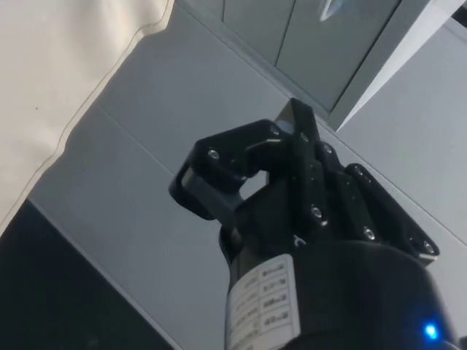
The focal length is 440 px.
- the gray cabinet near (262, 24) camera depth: 43.7 centimeters
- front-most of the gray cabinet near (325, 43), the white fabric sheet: The gray cabinet
